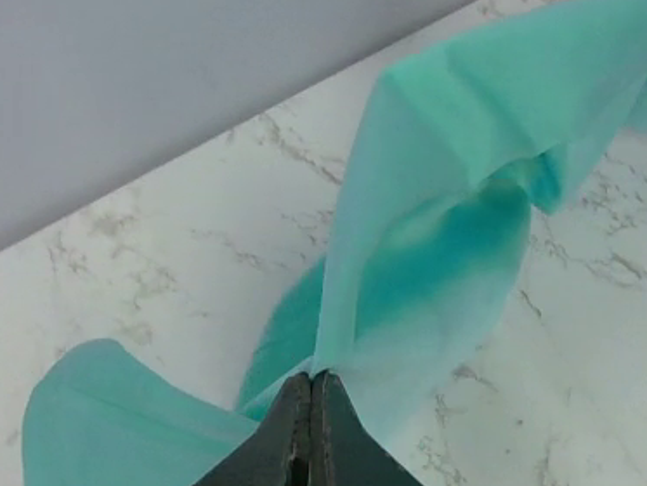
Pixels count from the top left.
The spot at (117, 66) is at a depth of 0.49 m.
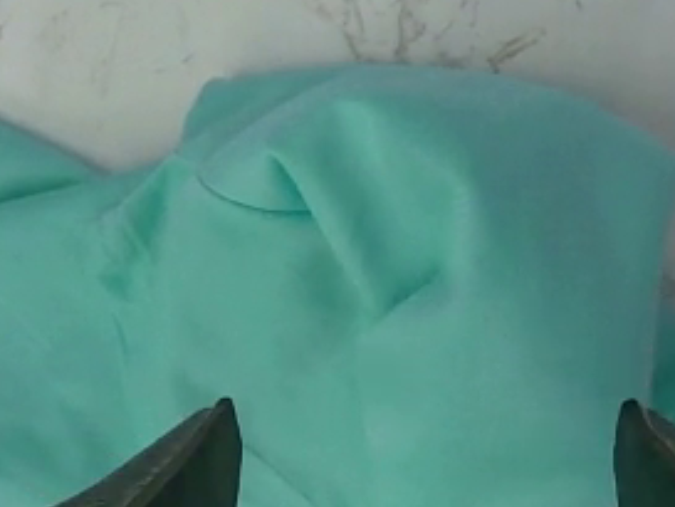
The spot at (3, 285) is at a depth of 0.33 m.
